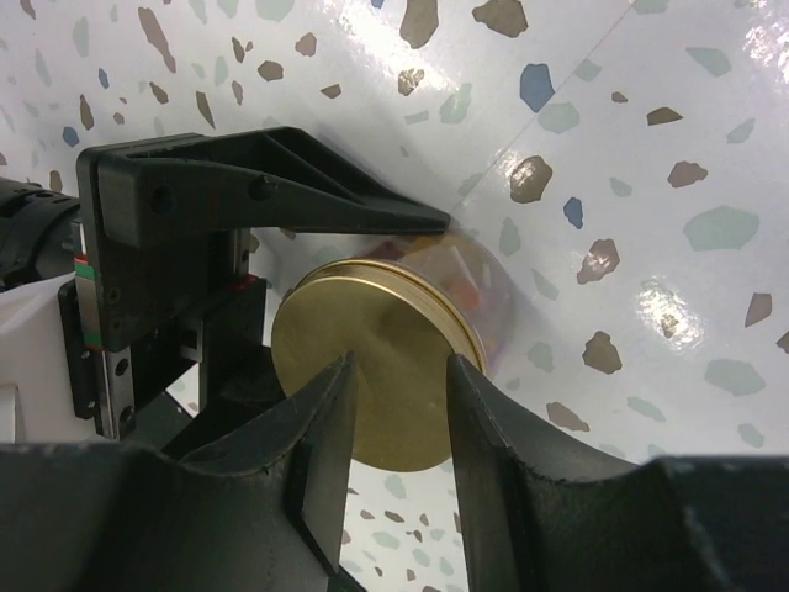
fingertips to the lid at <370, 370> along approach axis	0.9 cm
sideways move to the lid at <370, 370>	left 1.0 cm
